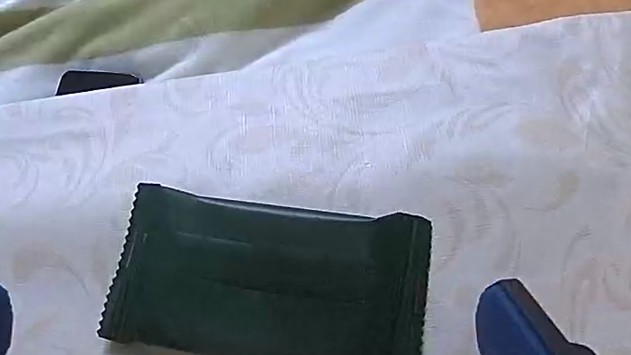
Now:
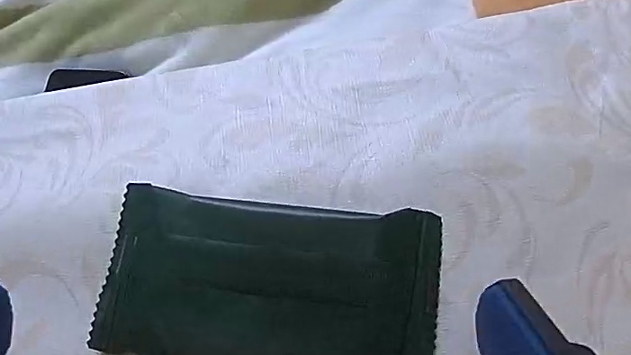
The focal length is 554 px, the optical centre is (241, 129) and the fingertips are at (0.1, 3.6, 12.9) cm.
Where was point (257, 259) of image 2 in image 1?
[259, 257]
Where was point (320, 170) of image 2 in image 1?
[319, 175]
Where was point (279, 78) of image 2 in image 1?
[283, 87]
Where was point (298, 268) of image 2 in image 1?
[296, 266]
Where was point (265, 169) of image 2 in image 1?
[267, 173]
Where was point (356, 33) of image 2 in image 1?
[359, 44]
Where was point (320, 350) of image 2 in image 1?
[316, 344]
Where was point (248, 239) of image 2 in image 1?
[251, 238]
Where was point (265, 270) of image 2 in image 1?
[266, 268]
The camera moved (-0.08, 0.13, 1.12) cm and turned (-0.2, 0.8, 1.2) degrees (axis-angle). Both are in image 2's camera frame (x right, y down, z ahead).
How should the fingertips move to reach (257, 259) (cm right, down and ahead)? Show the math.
Same point in image 1: (259, 257)
Lens distortion: small
Corrected for the turn = (259, 257) rotated by (0.2, -0.8, -1.2) degrees = (254, 255)
Disparity in y = 255 - 259 = -4 px, too small to triangulate
Depth ≈ 14.8 cm
Right of the camera = (x - centre x) · depth / focal length = (257 - 241) · 14.8 / 554 = 0.4 cm
Down from the camera = (y - centre y) · depth / focal length = (259 - 129) · 14.8 / 554 = 3.5 cm
Offset = (right, down, depth) - fingertips = (0.4, 3.5, 14.8) - (0.1, 3.6, 12.9) = (0.3, -0.1, 1.9) cm
If I closed now, would that point be between the fingertips? no
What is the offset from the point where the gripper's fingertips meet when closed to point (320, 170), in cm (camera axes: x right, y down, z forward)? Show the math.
Same point in image 1: (319, 175)
Lens distortion: small
Corrected for the turn = (319, 175) rotated by (0.2, -0.8, -1.2) degrees = (312, 171)
Disparity in x = 312 - 320 = -8 px, too small to triangulate
Depth ≈ 16.4 cm
Right of the camera = (x - centre x) · depth / focal length = (320 - 241) · 16.4 / 554 = 2.3 cm
Down from the camera = (y - centre y) · depth / focal length = (170 - 129) · 16.4 / 554 = 1.2 cm
Offset = (right, down, depth) - fingertips = (2.3, 1.2, 16.4) - (0.1, 3.6, 12.9) = (2.2, -2.4, 3.5) cm
If I closed now, would that point be between the fingertips? no
